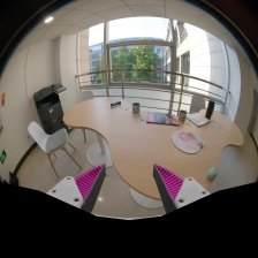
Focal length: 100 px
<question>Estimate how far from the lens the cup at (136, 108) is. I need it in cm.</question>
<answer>93.0 cm</answer>
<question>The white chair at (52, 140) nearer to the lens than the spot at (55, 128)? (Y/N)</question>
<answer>Y</answer>
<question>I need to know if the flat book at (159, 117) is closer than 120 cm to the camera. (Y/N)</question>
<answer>Y</answer>
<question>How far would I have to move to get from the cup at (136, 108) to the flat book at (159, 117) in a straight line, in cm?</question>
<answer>23.0 cm</answer>
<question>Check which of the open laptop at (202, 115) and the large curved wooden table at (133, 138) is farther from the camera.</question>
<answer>the open laptop</answer>
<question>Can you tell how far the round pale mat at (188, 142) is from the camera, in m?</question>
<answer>0.592 m</answer>
